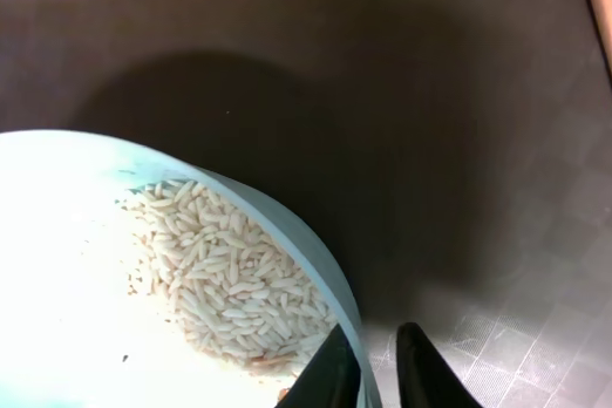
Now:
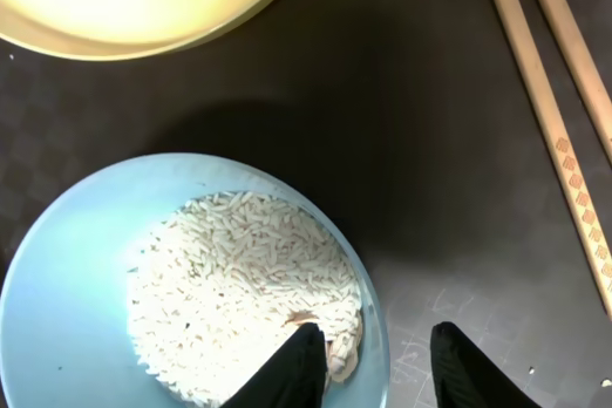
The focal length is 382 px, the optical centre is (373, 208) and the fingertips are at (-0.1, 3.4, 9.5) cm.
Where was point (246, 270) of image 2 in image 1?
[198, 289]
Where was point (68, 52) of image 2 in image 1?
out of view
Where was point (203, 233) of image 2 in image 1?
[142, 237]
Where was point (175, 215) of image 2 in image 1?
[104, 211]
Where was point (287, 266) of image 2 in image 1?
[253, 286]
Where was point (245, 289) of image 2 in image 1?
[196, 314]
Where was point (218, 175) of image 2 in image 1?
[147, 163]
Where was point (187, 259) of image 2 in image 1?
[123, 270]
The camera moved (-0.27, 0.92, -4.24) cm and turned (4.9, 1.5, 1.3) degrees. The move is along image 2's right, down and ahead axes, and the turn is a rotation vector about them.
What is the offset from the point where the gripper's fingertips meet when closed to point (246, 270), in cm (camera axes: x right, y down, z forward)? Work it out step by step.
In image 1: (198, 289)
Lens distortion: small
Corrected for the turn = (198, 289) rotated by (-4.9, -1.5, -1.3) degrees = (184, 329)
Shift in x = 184 − 246 = -62 px
Pixels from centre = 184 − 373 = -189 px
Depth = (focal length × move right − pixels from centre × move ahead) ÷ shift = (382 × (-0.27) − (-189) × (-4.24)) ÷ (-62) = (-103.14 − 801.36) ÷ (-62) = -904.5 ÷ (-62) = 14.6 cm
Right of the camera = (x − centre x) × depth ÷ focal length = (246 − 373) × 14.6 ÷ 382 = -4.9 cm
Down from the camera = (y − centre y) × depth ÷ focal length = (270 − 208) × 14.6 ÷ 382 = 2.4 cm
Offset = (right, down, depth) − fingertips = (-4.9, 2.4, 14.6) − (-0.1, 3.4, 9.5) = (-4.8, -1.0, 5.1) cm
Between the fingers? no
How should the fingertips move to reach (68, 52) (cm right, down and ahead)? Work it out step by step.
In image 1: out of view, so can't triangulate
Depth ≈ 13.6 cm
Right of the camera ≈ -11.0 cm
Down from the camera ≈ -5.7 cm
Offset = (right, down, depth) − fingertips = (-11.0, -5.7, 13.6) − (-0.1, 3.4, 9.5) = (-10.9, -9.1, 4.1) cm
Between the fingers? no
